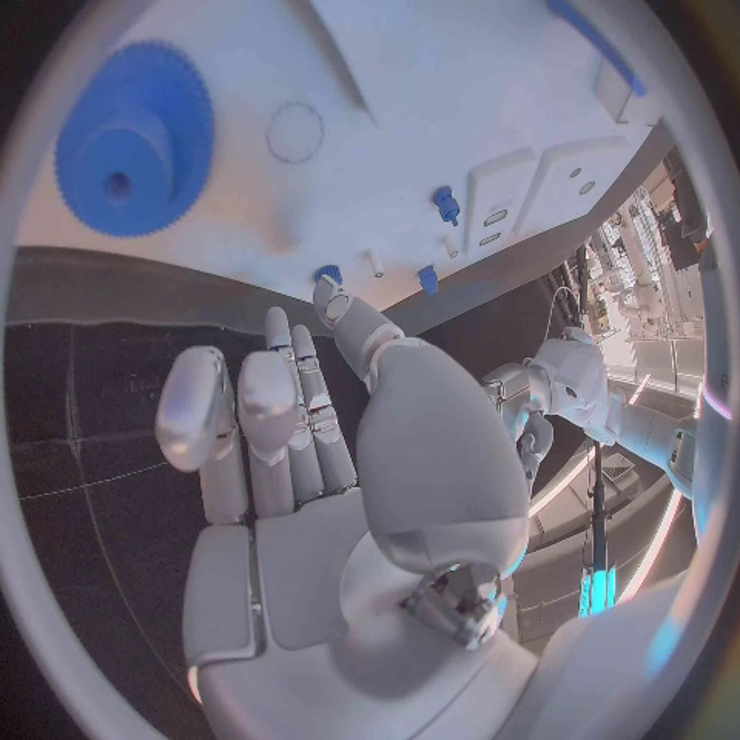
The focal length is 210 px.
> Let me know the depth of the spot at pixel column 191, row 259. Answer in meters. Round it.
0.09
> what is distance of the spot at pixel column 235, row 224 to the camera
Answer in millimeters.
89
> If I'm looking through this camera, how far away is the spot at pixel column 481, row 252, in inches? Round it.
9
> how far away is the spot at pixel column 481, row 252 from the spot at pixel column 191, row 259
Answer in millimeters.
285
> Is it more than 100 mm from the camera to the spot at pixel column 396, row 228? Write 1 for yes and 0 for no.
1
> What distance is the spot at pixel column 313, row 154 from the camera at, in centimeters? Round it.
7
